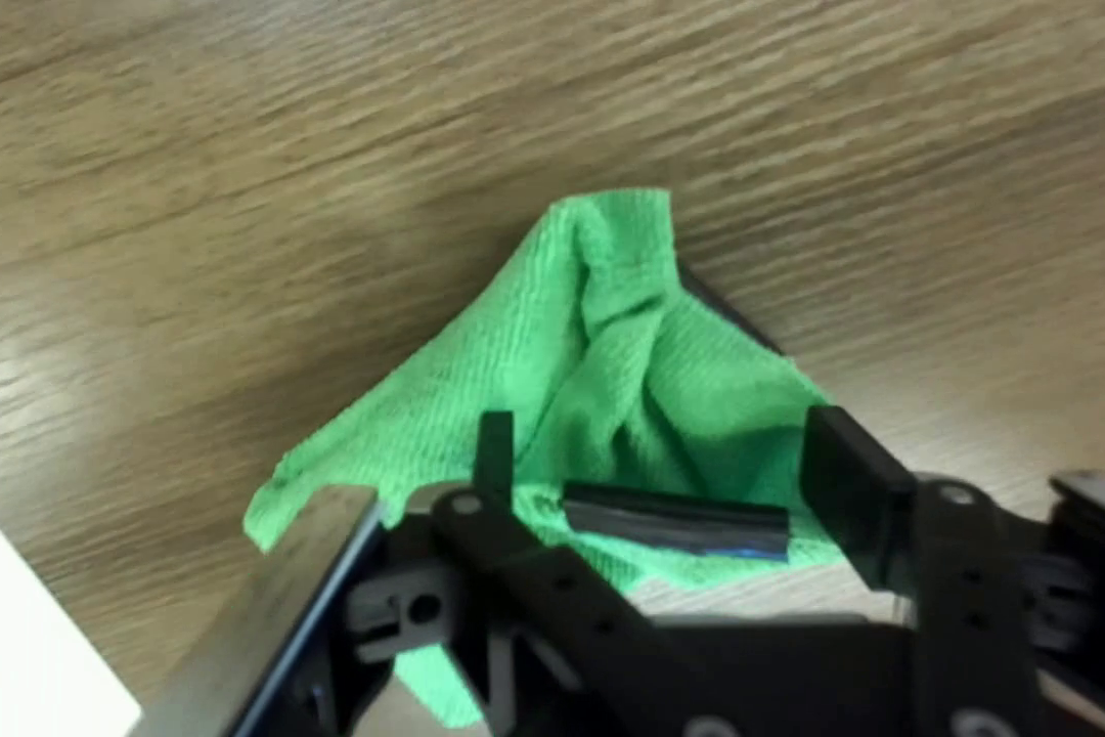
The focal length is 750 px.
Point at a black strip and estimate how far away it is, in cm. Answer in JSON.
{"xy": [676, 521], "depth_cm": 15.4}
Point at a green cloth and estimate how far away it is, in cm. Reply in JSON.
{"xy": [471, 390], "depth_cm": 16.5}
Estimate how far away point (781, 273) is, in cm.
19.5
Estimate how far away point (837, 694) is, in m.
0.083
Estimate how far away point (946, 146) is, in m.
0.186
